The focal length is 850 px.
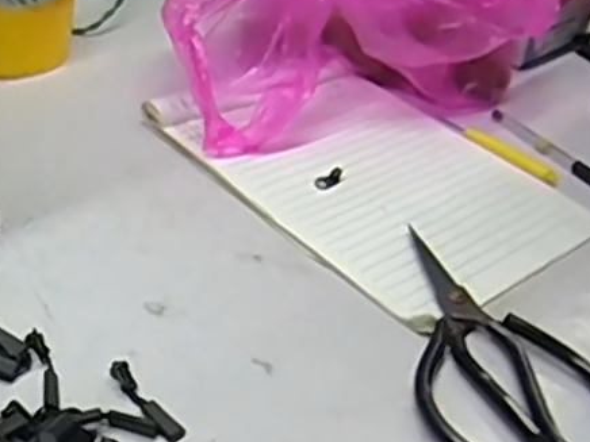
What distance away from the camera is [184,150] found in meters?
0.580

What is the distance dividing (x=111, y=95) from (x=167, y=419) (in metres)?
0.333

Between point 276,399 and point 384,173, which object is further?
point 384,173

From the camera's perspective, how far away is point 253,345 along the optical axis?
447 mm

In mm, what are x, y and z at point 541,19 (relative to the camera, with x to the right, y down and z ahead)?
(184, -151, 640)

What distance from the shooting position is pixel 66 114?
626 millimetres

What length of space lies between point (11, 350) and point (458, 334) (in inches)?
9.06

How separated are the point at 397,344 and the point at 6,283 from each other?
0.215m

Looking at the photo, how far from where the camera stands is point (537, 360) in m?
0.455

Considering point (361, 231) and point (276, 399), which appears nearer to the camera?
point (276, 399)

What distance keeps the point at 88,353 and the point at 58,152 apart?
203mm

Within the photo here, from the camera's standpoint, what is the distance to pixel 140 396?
40.4cm

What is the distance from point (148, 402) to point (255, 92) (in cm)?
27.0

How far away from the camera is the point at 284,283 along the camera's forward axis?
488mm

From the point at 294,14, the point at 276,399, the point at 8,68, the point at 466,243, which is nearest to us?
the point at 276,399

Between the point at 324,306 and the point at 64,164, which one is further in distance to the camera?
the point at 64,164

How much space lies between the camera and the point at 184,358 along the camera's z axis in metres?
0.431

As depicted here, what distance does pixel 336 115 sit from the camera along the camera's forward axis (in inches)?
25.39

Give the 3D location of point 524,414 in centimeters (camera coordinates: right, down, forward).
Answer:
(11.0, 9.3, 41.7)

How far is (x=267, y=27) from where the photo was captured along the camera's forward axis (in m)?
0.601

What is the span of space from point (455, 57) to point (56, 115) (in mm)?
299

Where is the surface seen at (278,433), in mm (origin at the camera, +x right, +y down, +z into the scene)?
(-8, 100, 402)

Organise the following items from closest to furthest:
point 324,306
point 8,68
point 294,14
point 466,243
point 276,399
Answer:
point 276,399, point 324,306, point 466,243, point 294,14, point 8,68
